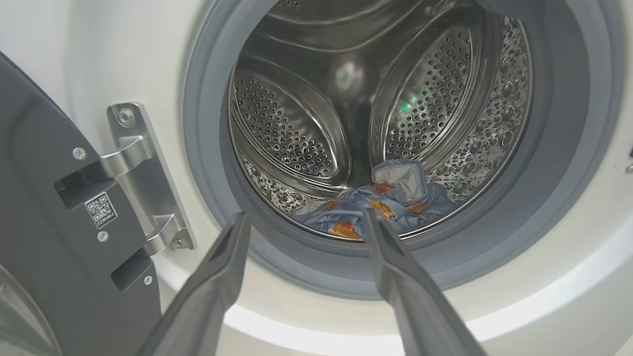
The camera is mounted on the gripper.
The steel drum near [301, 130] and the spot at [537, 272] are 44cm apart.
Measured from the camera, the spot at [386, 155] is 62cm away.
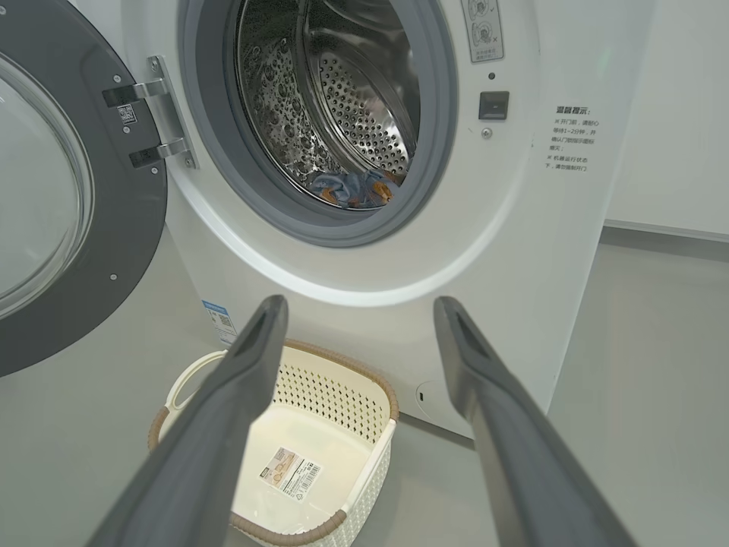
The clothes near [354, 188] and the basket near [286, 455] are 42cm apart.
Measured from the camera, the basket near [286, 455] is 56cm away.
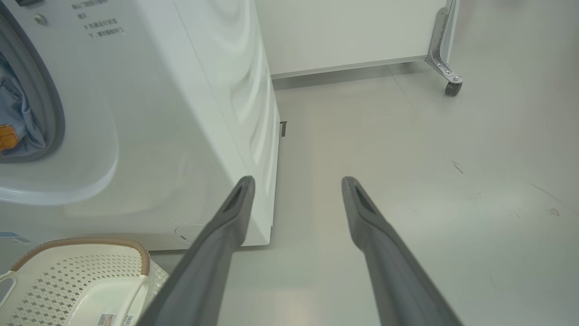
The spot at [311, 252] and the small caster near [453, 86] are 75cm apart.
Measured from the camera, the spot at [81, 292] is 47cm away.
